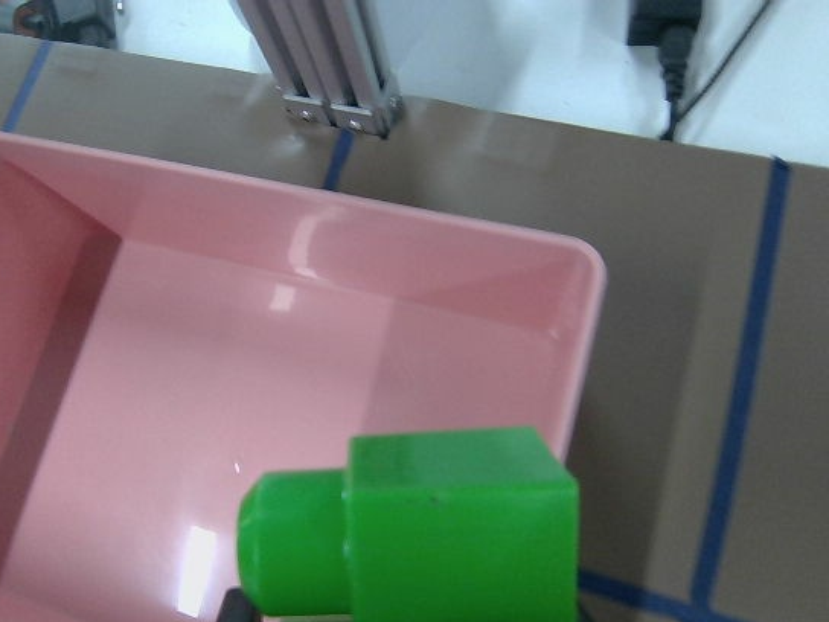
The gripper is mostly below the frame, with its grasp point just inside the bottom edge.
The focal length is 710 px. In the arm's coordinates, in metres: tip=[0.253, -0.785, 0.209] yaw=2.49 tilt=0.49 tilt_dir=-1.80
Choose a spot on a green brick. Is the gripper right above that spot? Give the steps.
Green brick: pixel (448, 580)
Where the gripper would land: (460, 613)
Offset right in the picture: about 0.016 m
Offset up in the picture: about 0.007 m
Picture right, in the arm's axes = (cos(yaw), sin(yaw)) = (cos(2.49), sin(2.49)) = (-0.795, 0.606)
Picture up, in the arm's axes = (-sin(yaw), cos(yaw)) = (-0.606, -0.795)
Move = offset right * picture right + offset up * picture up = 0.016 * (-0.795, 0.606) + 0.007 * (-0.606, -0.795) = (-0.017, 0.004) m
Target = tip + move = (0.253, -0.785) + (-0.017, 0.004) = (0.236, -0.781) m
Length of the move = sqrt((-0.017)^2 + 0.004^2) = 0.017 m
Lined up (within 0.02 m)? 0.017 < 0.02, so yes
